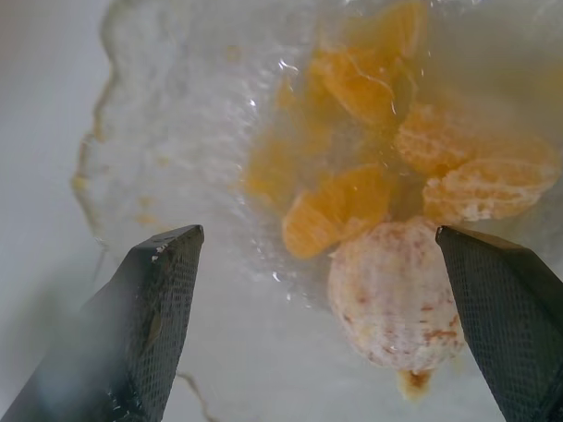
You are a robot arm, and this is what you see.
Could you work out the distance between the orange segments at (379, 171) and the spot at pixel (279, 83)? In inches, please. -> 2.0 inches
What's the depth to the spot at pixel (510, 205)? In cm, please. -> 11.2 centimetres
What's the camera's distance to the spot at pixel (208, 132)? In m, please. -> 0.152 metres
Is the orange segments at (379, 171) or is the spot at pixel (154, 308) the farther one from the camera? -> the orange segments at (379, 171)
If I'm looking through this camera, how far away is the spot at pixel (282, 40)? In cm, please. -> 13.0 centimetres
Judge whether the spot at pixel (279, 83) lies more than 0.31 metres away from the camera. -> nope
